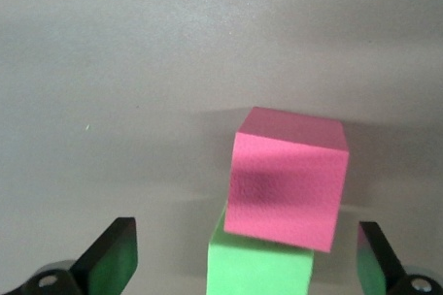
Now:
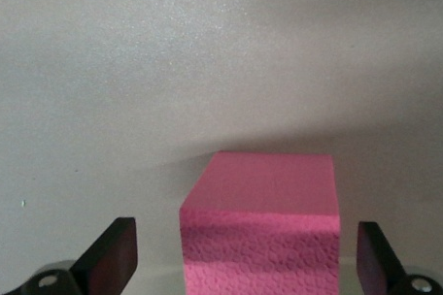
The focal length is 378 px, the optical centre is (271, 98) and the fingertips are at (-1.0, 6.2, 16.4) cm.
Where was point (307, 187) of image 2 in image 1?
[323, 134]
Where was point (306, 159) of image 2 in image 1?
[322, 120]
